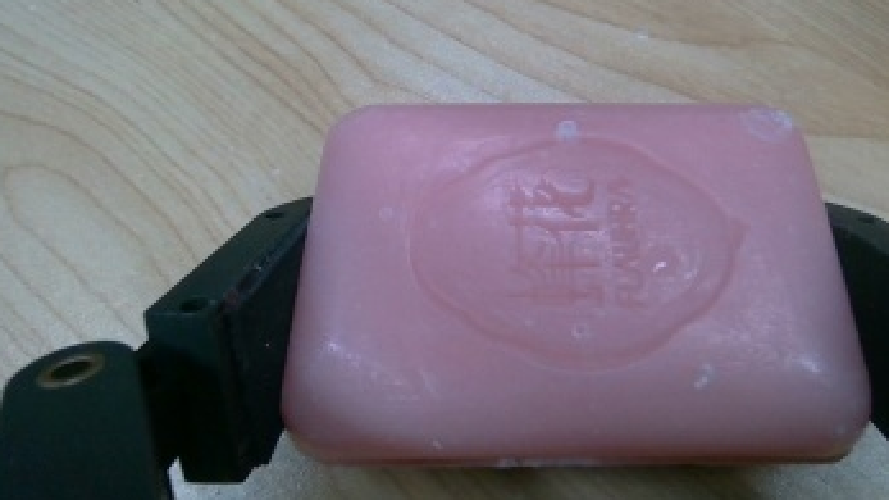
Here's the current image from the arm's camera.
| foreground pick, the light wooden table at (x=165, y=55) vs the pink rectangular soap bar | The pink rectangular soap bar. |
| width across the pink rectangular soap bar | 48 millimeters. |
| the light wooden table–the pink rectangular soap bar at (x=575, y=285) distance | 113 millimeters. |
